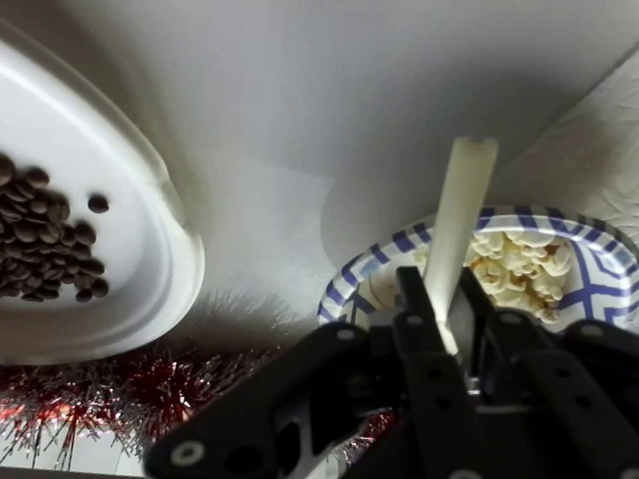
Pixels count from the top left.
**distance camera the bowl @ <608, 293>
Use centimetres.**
Maybe 20.9 centimetres.

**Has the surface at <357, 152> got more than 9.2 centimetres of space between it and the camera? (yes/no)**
yes

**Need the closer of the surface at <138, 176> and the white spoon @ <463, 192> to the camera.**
The white spoon @ <463, 192> is nearer the lens.

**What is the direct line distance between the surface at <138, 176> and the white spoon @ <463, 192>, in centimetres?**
Just about 12.0 centimetres.

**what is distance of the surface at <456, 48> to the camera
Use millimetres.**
Depth: 166 millimetres.

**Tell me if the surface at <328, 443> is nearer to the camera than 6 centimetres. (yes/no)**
no

